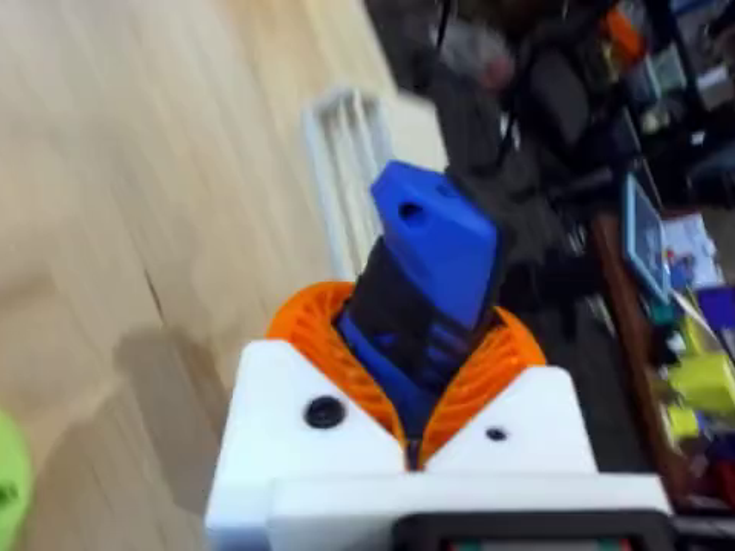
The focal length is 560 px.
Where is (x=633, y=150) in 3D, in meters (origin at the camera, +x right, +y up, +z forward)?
(1.414, 0.665, 2.887)

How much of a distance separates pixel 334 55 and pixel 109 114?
229 millimetres

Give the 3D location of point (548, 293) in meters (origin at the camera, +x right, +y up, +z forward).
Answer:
(0.471, -0.046, 1.428)

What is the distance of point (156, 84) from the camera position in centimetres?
34.9

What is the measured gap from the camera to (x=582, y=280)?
1355 mm

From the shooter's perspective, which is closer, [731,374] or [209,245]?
[209,245]

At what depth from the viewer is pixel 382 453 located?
11.8 centimetres

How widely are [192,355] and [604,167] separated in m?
3.077

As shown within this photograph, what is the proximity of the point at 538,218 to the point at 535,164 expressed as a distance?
0.358 m

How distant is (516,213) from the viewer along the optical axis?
9.051 ft

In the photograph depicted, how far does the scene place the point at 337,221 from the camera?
0.421 m

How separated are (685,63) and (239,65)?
3625 mm

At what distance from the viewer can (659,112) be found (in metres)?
3.278

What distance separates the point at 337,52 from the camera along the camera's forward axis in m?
0.495

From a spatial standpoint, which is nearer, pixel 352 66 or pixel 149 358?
pixel 149 358

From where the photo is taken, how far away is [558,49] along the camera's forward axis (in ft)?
6.972

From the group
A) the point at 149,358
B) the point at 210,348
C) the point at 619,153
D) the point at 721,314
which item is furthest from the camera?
the point at 619,153
